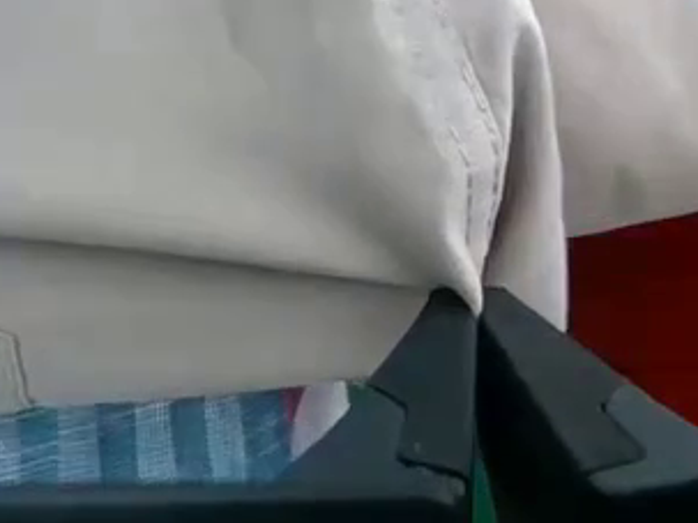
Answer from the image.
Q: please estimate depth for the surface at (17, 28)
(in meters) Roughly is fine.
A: roughly 0.12 meters
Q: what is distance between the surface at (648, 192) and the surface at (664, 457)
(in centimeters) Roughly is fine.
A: roughly 8 centimeters
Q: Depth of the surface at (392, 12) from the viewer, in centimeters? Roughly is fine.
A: roughly 11 centimeters
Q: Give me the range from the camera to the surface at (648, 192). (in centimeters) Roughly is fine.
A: roughly 13 centimeters
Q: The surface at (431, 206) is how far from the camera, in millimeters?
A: roughly 104 millimeters
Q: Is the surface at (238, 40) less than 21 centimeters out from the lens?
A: yep
